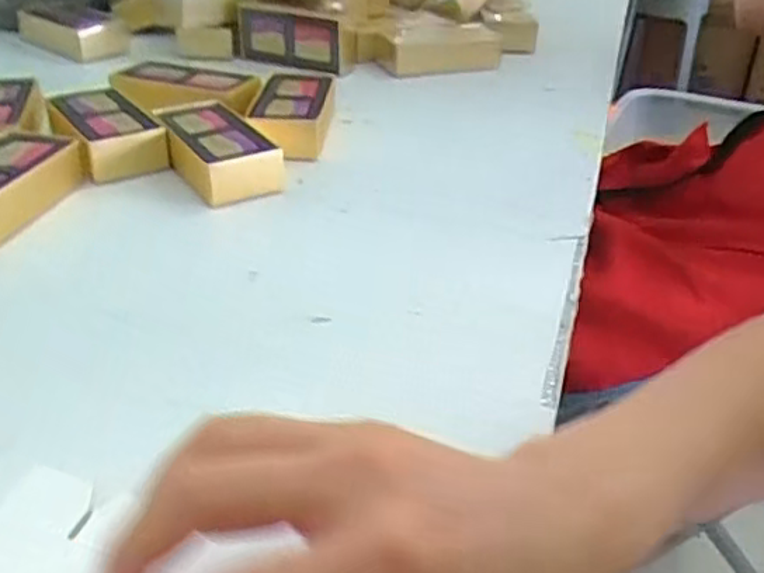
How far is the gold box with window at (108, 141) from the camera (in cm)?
58.7
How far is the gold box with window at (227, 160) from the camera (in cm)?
56.1
